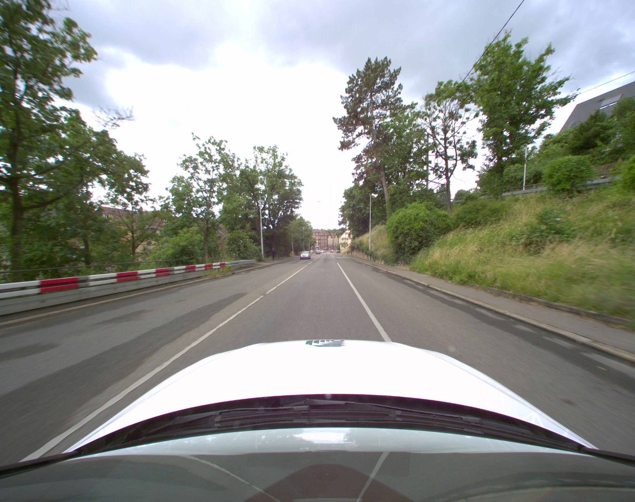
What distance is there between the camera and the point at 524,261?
7.60 m

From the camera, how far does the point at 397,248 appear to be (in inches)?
799

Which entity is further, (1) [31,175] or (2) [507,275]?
(1) [31,175]

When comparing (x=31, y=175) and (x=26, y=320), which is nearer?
(x=26, y=320)

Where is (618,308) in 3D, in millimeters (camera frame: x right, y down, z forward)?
(5820, 1142, 4663)

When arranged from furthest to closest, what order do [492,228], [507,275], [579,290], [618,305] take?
[492,228] → [507,275] → [579,290] → [618,305]

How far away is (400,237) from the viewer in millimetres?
19374

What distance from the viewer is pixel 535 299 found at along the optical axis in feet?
21.0

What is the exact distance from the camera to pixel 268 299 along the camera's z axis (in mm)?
7243

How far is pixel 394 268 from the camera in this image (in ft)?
61.7

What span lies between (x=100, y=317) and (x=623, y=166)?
70.6 ft

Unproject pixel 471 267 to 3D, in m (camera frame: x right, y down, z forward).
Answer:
(5.92, 0.71, 9.40)

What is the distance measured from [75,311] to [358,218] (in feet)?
177

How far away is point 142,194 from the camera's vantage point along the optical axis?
18553 millimetres

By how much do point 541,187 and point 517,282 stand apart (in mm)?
14656

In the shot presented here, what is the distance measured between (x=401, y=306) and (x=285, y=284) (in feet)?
18.9

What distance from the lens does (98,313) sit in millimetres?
5893

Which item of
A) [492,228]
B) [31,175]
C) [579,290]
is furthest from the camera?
[492,228]

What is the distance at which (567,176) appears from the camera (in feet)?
48.0

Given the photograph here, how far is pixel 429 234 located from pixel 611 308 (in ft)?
48.2

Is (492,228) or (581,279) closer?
(581,279)

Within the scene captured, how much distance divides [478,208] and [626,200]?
7845 mm

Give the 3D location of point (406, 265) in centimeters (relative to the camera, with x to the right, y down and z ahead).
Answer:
(708, 134, 2000)
